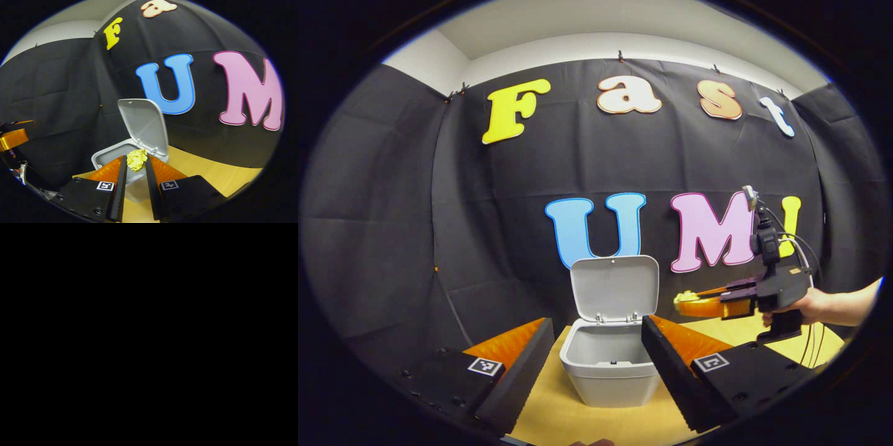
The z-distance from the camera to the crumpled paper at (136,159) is 12 centimeters.
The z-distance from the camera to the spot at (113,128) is 80 centimeters.
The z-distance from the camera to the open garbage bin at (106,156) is 33 centimeters.
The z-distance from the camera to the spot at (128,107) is 29 centimeters.
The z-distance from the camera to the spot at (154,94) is 51 centimeters.
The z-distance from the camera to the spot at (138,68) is 50 centimeters.
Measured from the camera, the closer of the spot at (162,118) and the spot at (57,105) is the spot at (162,118).
